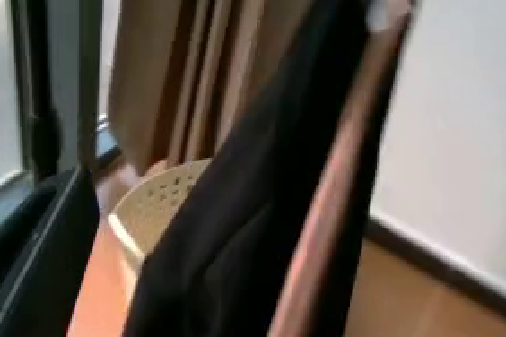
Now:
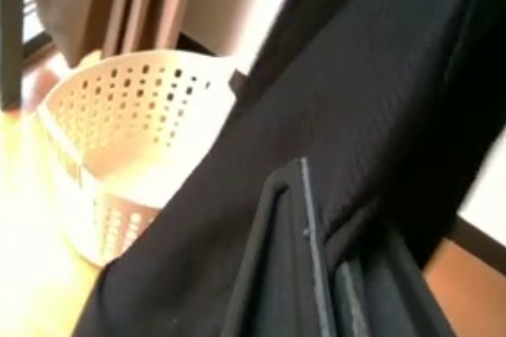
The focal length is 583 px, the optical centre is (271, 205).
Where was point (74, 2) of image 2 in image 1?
[142, 119]
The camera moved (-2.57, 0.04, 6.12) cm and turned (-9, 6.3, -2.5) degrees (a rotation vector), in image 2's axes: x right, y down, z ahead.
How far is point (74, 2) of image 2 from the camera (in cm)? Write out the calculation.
Same point in image 1: (142, 119)
Lens distortion: small
Corrected for the turn = (142, 119) rotated by (9, -6.3, 2.5) degrees = (73, 10)
Disparity in y = 10 − 2 = 8 px, too small to triangulate
Estimated depth ≈ 115.9 cm
